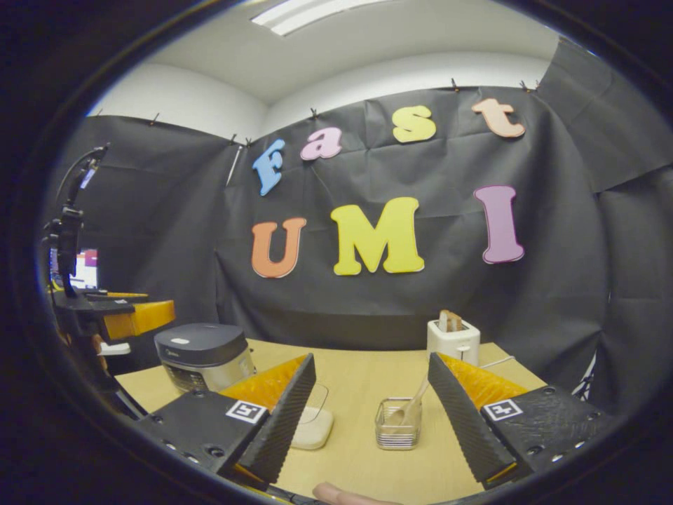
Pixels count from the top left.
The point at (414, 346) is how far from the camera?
~74.0cm
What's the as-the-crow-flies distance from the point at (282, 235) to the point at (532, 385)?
~116.1cm
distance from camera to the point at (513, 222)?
~61.3cm
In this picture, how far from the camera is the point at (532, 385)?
~31.0cm
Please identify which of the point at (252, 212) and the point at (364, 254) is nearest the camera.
the point at (364, 254)
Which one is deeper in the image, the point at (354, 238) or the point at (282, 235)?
the point at (282, 235)
